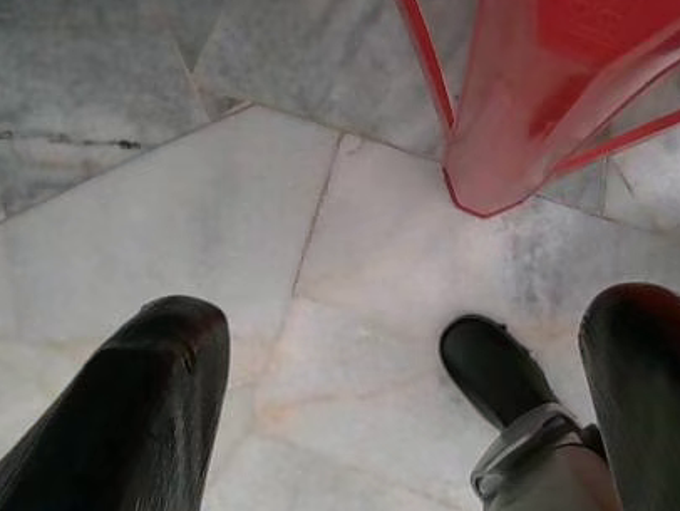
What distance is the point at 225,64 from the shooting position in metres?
0.648

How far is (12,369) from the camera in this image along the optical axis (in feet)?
2.282

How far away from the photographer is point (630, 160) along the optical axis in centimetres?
60.4

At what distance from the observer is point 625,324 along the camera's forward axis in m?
0.091

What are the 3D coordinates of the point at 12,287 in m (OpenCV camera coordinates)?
(-0.330, 0.033, 0.691)

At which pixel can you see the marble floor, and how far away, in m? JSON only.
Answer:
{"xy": [156, 218], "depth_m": 0.666}

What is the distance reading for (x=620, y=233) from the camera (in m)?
0.607

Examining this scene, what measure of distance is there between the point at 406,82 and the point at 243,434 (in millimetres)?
369

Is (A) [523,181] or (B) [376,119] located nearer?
(A) [523,181]

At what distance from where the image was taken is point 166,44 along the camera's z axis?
0.655 m

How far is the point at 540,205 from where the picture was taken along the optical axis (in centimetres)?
61.5

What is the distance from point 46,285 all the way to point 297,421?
0.939 feet

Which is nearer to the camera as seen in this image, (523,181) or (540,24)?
(540,24)

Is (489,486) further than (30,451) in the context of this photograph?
Yes

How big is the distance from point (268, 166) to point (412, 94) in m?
0.150

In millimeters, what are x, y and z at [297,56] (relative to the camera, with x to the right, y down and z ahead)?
(-40, -184, 638)

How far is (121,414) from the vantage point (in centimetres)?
6.7

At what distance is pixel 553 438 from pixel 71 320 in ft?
1.606
